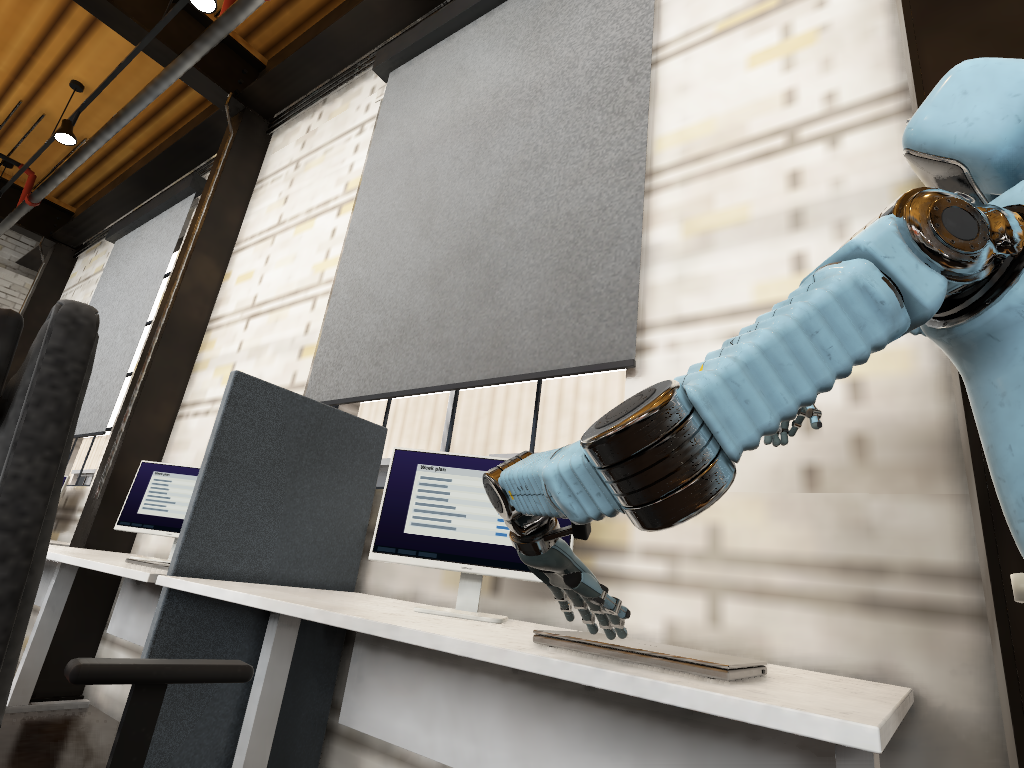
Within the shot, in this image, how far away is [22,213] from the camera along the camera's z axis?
219.77 inches

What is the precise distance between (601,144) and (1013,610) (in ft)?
5.801

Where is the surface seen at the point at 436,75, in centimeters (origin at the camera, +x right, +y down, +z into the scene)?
(-39.8, -162.6, 297.8)

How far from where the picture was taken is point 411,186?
2.736m

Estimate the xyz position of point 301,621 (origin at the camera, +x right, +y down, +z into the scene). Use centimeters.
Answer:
(-69.4, 78.4, 186.4)

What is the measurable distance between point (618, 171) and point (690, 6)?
75.4cm

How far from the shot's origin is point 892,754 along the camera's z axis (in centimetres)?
108.7

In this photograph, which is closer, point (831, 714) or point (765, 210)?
point (831, 714)

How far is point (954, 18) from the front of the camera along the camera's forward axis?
127.6cm

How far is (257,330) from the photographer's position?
10.714 feet

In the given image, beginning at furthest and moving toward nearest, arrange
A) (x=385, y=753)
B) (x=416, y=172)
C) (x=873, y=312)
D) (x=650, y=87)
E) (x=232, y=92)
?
(x=232, y=92)
(x=416, y=172)
(x=650, y=87)
(x=385, y=753)
(x=873, y=312)

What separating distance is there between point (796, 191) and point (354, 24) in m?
3.018

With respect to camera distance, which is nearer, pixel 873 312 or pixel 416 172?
pixel 873 312

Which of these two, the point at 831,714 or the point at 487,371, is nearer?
the point at 831,714

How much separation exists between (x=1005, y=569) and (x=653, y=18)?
6.902 ft

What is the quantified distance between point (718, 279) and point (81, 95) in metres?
5.811

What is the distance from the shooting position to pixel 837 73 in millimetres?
1665

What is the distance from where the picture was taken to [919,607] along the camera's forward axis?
113.9 centimetres

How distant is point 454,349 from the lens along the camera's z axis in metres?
2.146

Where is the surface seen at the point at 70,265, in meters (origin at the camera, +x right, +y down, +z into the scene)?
(-5.067, -1.360, 6.484)

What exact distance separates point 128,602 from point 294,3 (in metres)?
3.836

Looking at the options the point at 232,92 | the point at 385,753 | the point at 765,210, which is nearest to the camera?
the point at 765,210

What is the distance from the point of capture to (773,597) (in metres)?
1.294
